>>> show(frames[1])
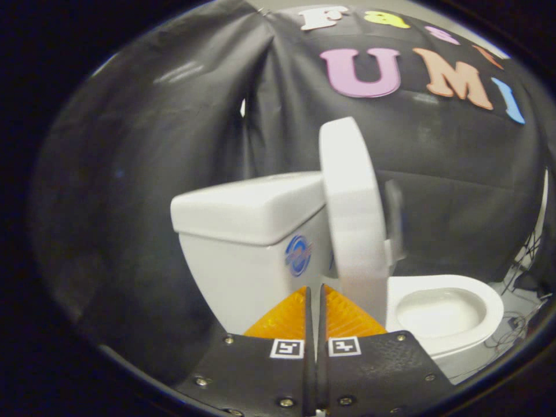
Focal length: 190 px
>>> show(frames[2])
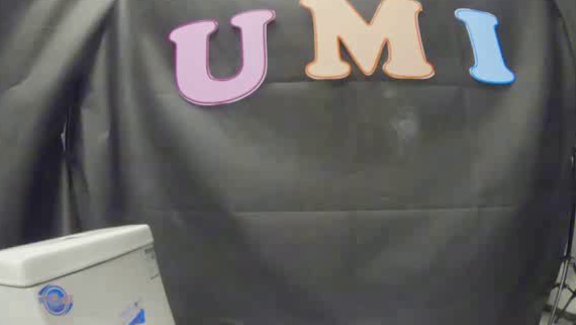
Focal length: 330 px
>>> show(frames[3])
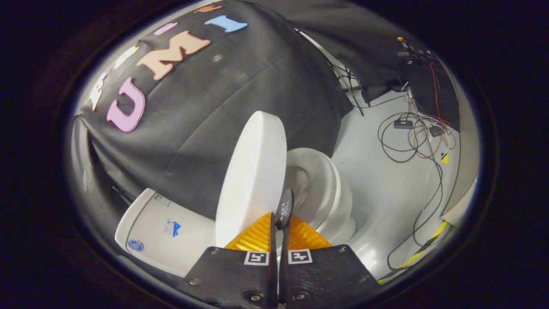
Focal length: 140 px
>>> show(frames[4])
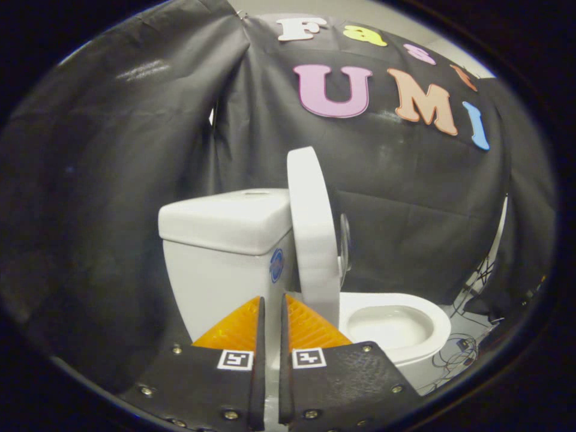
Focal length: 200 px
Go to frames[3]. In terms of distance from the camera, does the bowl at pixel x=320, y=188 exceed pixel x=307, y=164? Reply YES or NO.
NO

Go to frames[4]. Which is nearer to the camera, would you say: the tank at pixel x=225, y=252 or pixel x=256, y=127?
The tank at pixel x=225, y=252

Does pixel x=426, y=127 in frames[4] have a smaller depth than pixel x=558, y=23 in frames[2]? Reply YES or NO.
YES

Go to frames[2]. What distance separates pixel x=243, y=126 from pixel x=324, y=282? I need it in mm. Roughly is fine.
Approx. 525 mm

